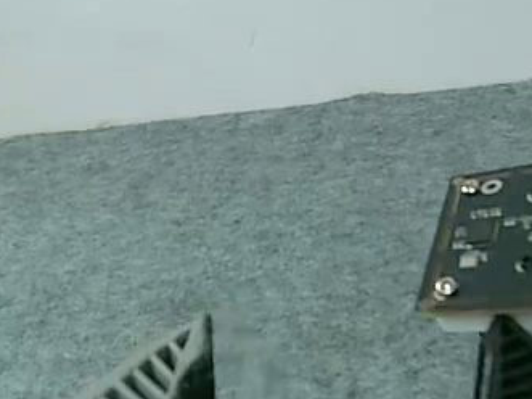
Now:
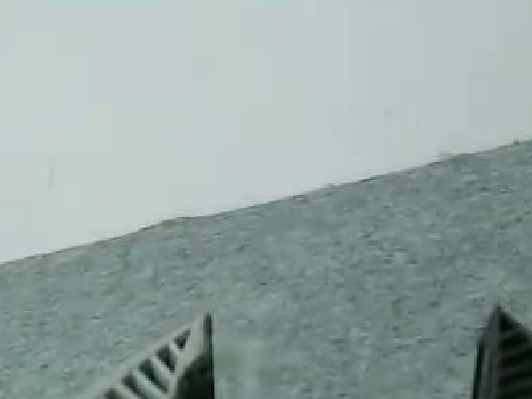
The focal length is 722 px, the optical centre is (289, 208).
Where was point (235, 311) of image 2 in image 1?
[429, 197]
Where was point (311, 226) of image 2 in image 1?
[514, 119]
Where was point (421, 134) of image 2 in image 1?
out of view
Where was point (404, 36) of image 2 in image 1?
out of view
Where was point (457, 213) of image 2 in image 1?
out of view
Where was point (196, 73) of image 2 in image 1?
out of view
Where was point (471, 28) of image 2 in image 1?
out of view
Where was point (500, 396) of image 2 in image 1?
on the gripper
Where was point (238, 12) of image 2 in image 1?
out of view
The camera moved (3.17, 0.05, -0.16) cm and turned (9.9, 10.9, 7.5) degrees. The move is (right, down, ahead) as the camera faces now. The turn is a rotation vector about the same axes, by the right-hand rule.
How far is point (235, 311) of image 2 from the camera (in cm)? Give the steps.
Same point in image 1: (429, 197)
Lens distortion: small
Without the rotation = (429, 197) rotated by (-9.9, -10.9, -7.5) degrees = (296, 313)
Disparity in x = 296 - 235 = 61 px
Pixels from centre = 296 - 289 = 7 px
Depth = (focal length * move right - pixels from centre * move ahead) / disparity = (722 * 3.17 - 7 * (-0.16)) / 61 = (2288.74 - (-1.12)) / 61 = 2289.86 / 61 = 37.5 cm
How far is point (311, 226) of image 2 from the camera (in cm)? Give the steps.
Same point in image 1: (514, 119)
Lens distortion: small
Without the rotation = (514, 119) rotated by (-9.9, -10.9, -7.5) degrees = (364, 227)
Disparity in x = 364 - 311 = 53 px
Pixels from centre = 364 - 289 = 75 px
Depth = (focal length * move right - pixels from centre * move ahead) / disparity = (722 * 3.17 - 75 * (-0.16)) / 53 = (2288.74 - (-12)) / 53 = 2300.74 / 53 = 43.4 cm
